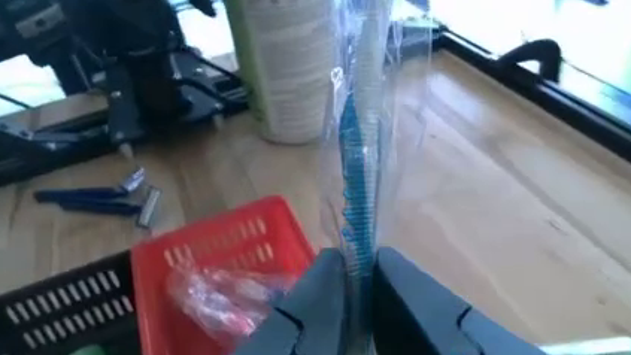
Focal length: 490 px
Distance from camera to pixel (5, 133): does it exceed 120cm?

No

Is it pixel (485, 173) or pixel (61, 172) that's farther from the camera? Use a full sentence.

Of pixel (485, 173) and pixel (61, 172), the one sitting further away is pixel (61, 172).

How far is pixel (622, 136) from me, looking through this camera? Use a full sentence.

From the viewpoint of this photo, pixel (622, 136) is 42.6cm away.

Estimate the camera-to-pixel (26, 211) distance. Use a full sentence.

The camera sees pixel (26, 211) at a depth of 48.0cm.

